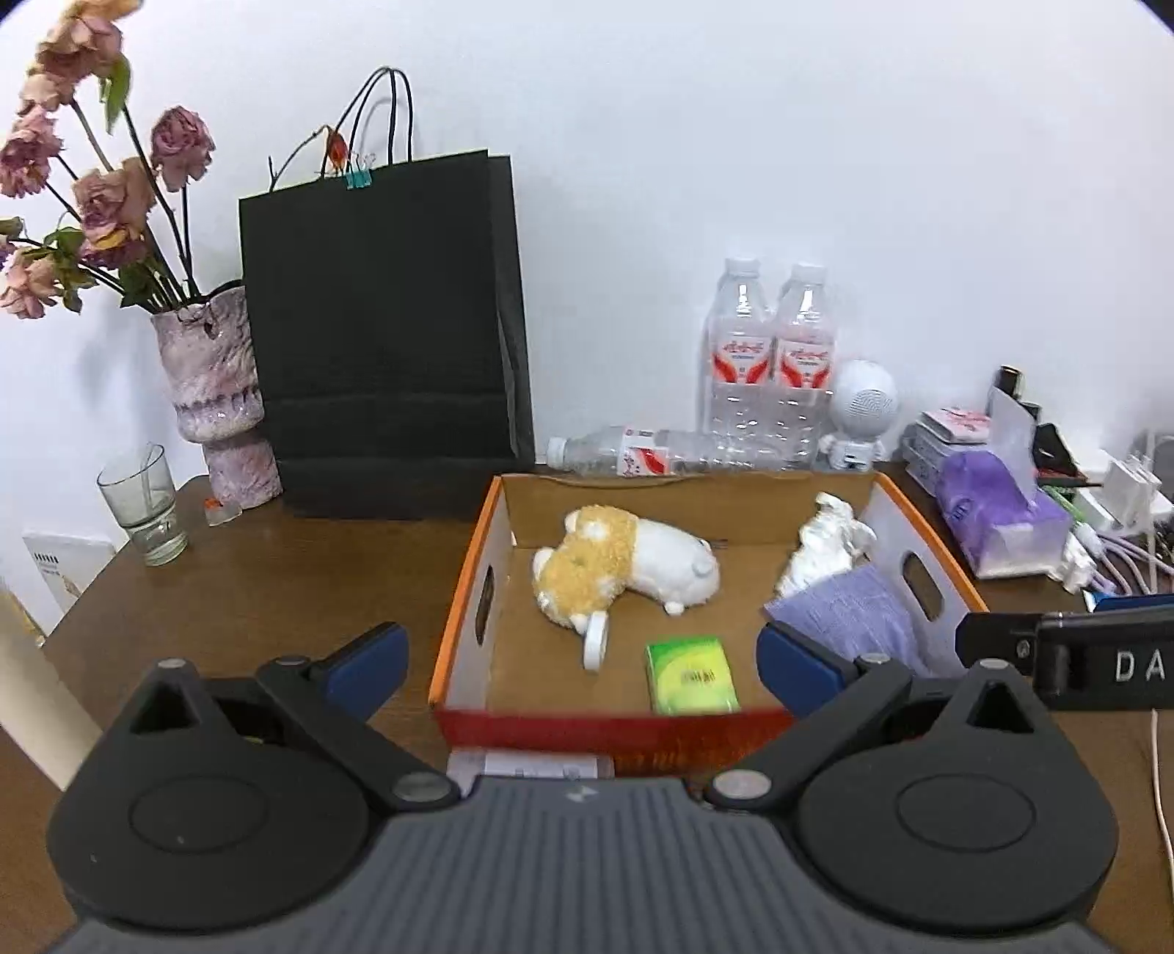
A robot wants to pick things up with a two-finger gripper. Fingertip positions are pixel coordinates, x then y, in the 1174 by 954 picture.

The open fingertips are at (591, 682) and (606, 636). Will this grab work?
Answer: Yes

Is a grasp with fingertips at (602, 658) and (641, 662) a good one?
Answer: No

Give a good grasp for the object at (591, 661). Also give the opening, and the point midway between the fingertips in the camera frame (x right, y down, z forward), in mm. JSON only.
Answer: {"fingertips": [[561, 665], [627, 647]], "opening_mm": 47, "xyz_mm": [6, 108, 350]}

